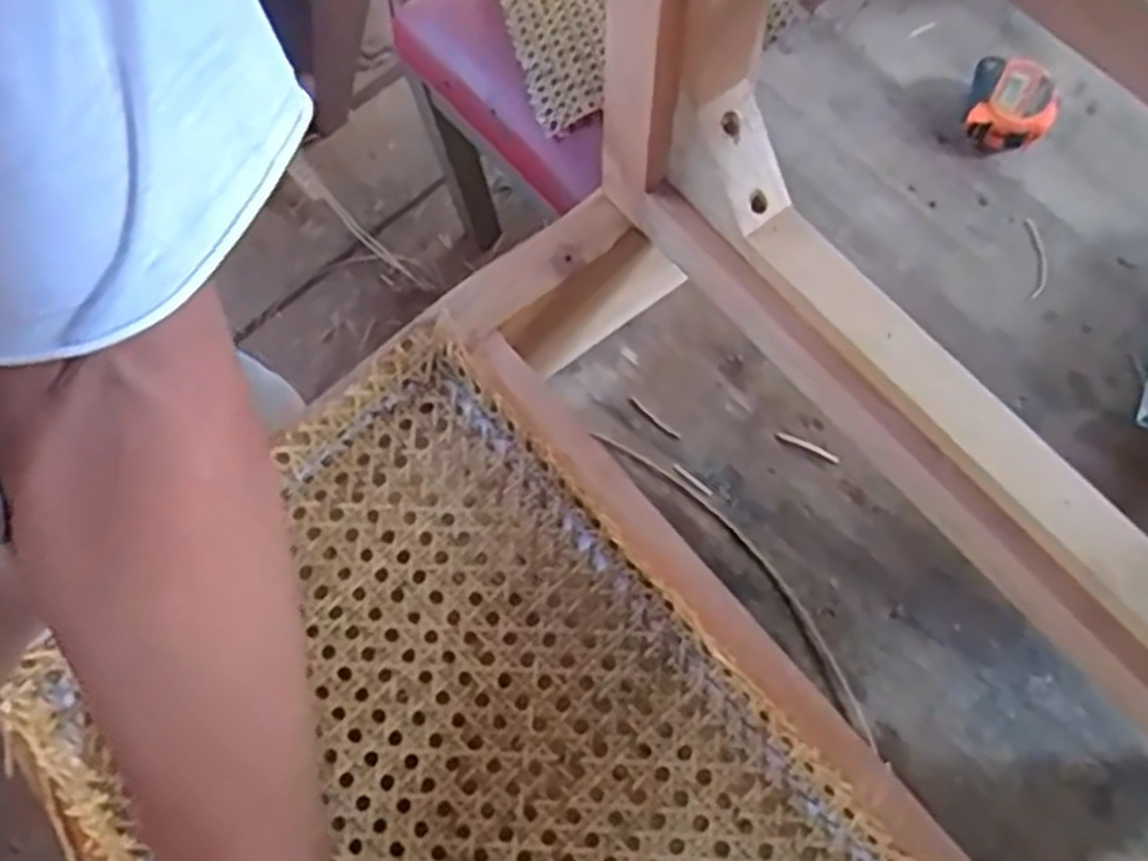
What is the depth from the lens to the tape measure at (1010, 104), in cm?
62.3
